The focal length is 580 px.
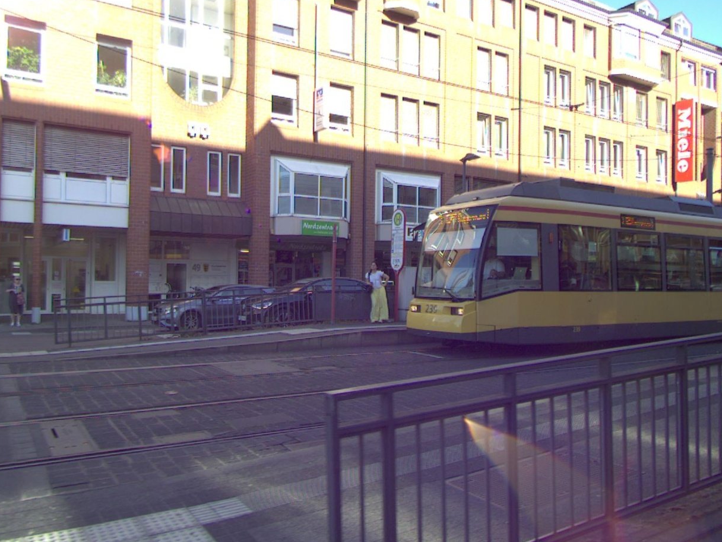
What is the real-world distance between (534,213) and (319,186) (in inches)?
558

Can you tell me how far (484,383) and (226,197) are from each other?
1738cm

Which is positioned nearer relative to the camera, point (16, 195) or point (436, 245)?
point (436, 245)

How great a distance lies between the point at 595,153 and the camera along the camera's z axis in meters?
35.8

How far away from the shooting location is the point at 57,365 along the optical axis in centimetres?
895

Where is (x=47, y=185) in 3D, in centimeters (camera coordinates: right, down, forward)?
(-1077, -281, 1928)

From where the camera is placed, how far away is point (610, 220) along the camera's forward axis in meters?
12.8

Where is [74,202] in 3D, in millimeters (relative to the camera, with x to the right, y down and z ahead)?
(-10028, -2306, 19687)

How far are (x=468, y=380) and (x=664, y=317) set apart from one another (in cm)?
728

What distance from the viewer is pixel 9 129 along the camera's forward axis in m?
18.6

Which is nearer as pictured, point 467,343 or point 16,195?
point 467,343

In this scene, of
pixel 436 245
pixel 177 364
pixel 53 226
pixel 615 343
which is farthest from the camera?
pixel 53 226

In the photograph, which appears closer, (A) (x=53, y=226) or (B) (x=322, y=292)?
(B) (x=322, y=292)

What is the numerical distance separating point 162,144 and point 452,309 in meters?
15.5

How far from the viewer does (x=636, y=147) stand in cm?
3867

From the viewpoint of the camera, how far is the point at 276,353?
11.1 metres

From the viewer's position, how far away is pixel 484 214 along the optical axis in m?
11.5

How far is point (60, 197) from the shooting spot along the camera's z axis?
1953 cm

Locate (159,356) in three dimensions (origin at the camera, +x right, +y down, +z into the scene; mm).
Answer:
(-3579, 1468, 10135)

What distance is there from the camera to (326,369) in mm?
9343

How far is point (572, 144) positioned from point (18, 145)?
28.6 m

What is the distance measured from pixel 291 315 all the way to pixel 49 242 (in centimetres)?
1588

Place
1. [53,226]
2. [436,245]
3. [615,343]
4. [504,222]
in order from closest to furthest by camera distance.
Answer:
[504,222], [436,245], [615,343], [53,226]
